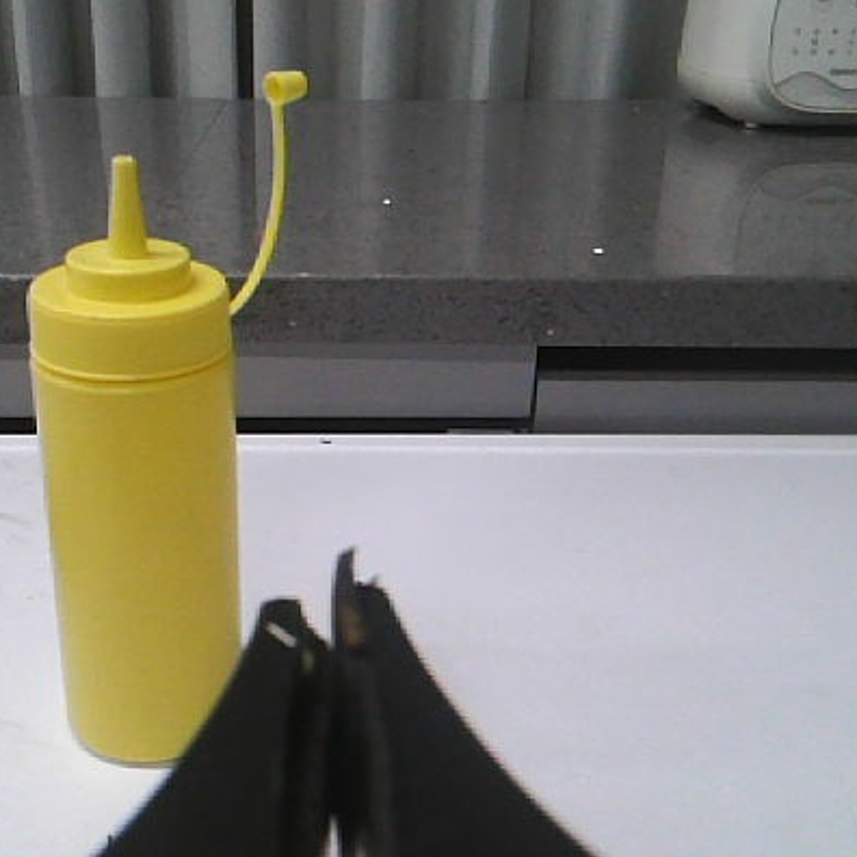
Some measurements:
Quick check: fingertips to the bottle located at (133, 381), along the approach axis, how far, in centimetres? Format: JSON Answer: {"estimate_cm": 19.4}
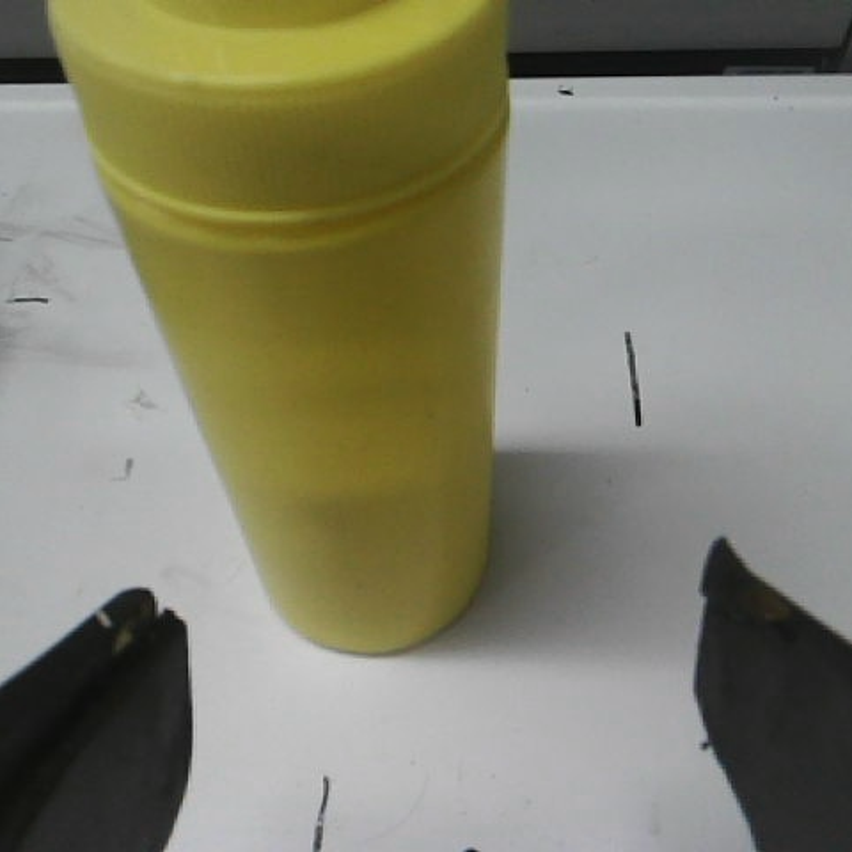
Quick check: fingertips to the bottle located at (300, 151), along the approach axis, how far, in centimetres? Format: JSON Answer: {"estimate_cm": 1.5}
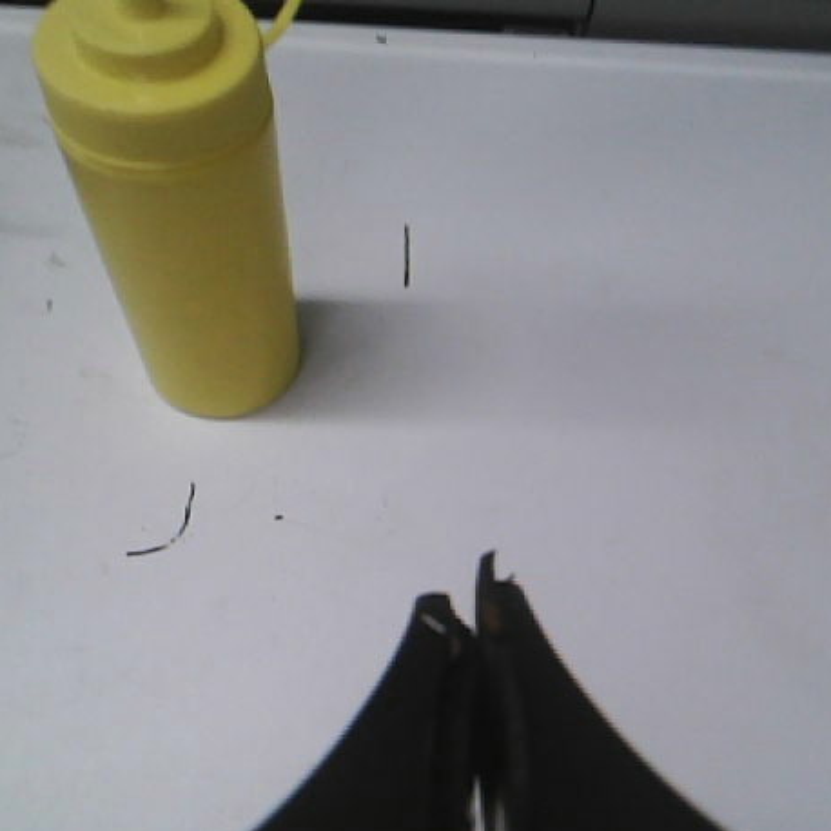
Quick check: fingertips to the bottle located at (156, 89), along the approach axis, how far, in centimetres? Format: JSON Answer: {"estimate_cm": 15.1}
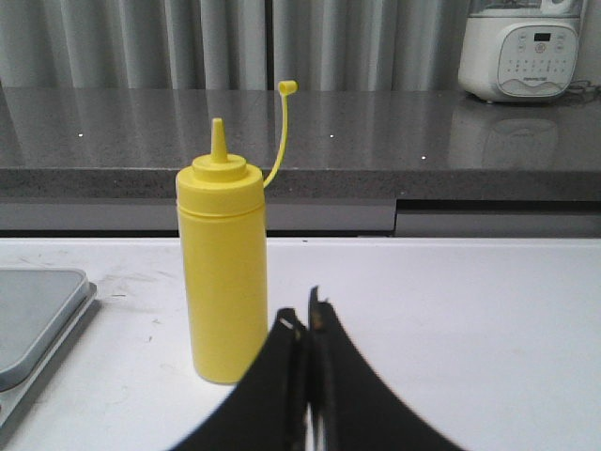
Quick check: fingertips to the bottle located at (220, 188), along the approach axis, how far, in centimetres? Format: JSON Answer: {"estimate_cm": 19.7}
